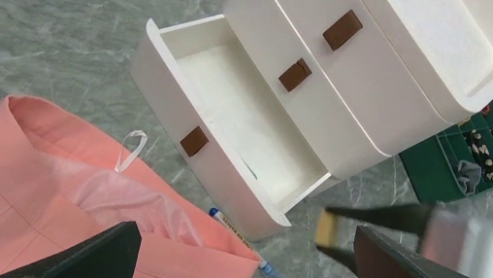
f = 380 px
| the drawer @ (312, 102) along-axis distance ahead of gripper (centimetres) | 27.0 |
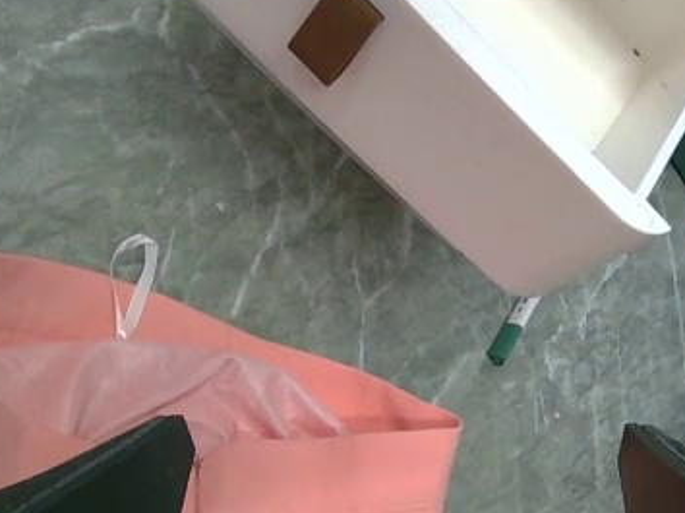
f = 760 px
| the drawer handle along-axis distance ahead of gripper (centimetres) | 16.7 |
